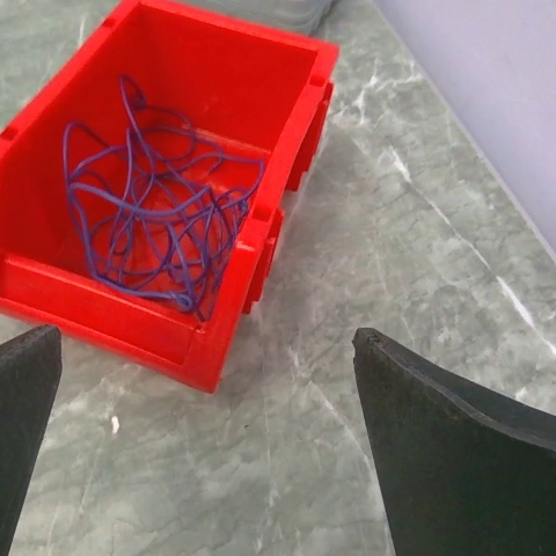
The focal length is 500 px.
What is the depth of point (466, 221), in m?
0.30
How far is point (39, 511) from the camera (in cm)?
20.6
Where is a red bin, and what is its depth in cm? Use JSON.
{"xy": [231, 70], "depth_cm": 28.1}
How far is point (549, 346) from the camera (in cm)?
26.1
